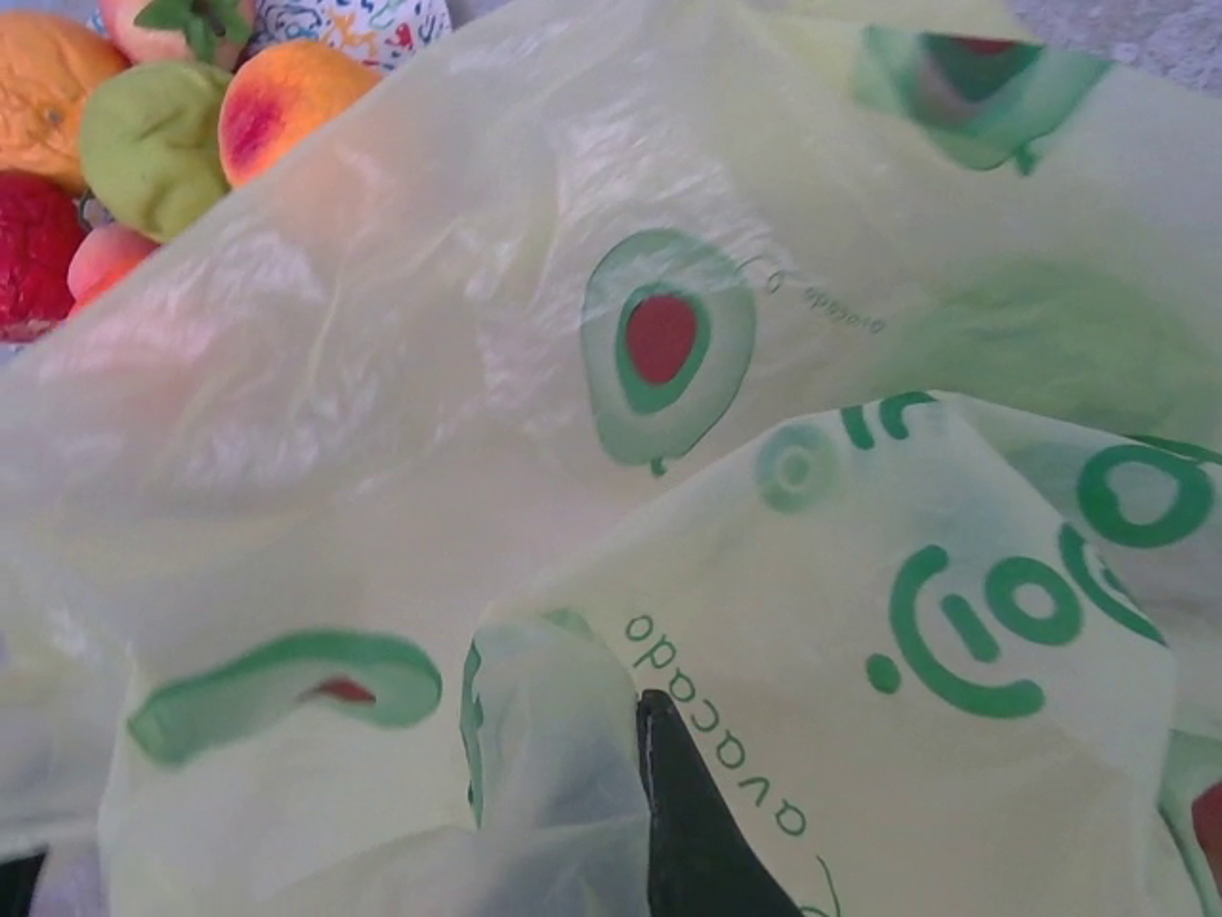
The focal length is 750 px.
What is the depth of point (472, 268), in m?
0.217
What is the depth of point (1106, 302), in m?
0.183
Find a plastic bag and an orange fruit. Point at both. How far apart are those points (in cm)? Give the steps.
Plastic bag: at (379, 392), depth ≈ 22.0 cm
Orange fruit: at (294, 85), depth ≈ 22.4 cm
Gap in the image plane ≈ 9.7 cm
Depth gap = 22.4 - 22.0 = 0.4 cm
Distance = √(gap in the image plane² + depth gap²) = √(9.7² + 0.4²) = 9.7 cm
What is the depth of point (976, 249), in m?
0.192
